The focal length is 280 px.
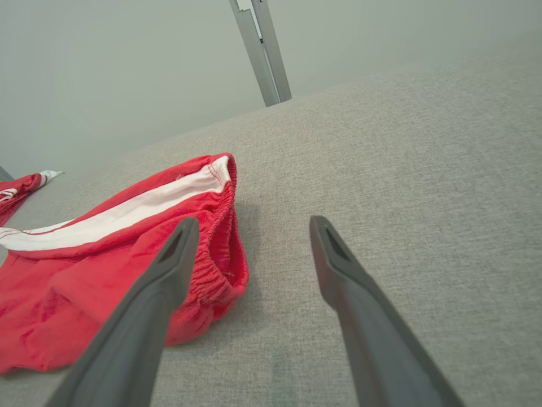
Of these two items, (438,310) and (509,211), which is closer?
(438,310)

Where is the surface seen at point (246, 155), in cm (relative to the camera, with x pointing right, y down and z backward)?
(-2.7, -5.2, -30.5)

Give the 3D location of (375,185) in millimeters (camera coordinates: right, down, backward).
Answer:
(77, -13, -216)

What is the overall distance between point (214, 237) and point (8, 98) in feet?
3.19

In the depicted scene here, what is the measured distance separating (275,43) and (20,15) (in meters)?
0.62

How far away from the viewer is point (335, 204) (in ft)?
0.70

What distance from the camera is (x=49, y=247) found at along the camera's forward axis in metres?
0.25

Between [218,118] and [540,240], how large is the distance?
2.365 ft

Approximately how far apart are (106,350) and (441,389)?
68 mm

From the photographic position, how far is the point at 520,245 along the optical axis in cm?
15.8

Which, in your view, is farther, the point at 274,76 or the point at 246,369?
the point at 274,76

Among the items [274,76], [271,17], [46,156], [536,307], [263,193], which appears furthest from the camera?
[46,156]

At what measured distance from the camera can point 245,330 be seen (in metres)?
0.17

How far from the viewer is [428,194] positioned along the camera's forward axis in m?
0.20

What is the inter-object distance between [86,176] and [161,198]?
313 millimetres

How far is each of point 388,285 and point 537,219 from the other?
9.2 centimetres

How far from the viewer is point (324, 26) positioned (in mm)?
625

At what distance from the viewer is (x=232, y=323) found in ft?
0.56

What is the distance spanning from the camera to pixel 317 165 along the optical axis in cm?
25.3

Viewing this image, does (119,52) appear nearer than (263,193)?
No

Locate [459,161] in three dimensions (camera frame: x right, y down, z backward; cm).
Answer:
(13.4, -3.0, -21.0)

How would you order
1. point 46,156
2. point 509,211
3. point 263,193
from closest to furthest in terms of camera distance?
point 509,211 → point 263,193 → point 46,156

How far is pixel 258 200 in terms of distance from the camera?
241 mm
